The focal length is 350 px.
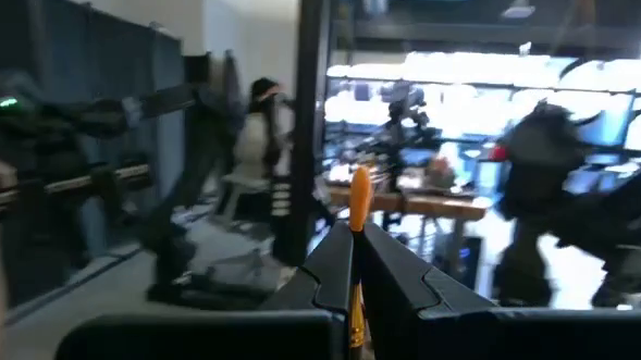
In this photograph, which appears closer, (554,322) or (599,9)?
(554,322)

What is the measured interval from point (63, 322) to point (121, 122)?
6.373 feet

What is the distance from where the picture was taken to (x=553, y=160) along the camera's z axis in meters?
0.339

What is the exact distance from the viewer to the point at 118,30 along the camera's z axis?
98.06 inches

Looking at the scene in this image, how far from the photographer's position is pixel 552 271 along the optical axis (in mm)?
502

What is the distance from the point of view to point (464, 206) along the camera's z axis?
4.946 feet

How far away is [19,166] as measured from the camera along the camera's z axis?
1.389ft

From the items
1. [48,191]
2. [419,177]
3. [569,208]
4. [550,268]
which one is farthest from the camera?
[419,177]

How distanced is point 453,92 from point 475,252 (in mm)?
2256

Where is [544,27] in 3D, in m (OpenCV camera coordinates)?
(2.262, -1.537, 3.495)

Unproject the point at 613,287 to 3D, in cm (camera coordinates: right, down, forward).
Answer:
(24.8, 9.1, 29.1)

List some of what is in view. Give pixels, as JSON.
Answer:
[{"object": "thin wooden-handled brush", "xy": [358, 207]}]

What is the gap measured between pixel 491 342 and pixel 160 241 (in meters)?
0.653

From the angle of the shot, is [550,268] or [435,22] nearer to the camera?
[550,268]

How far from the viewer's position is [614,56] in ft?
11.216

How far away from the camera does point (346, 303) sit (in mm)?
61

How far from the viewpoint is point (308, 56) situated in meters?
0.521

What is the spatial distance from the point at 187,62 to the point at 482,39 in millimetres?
2988
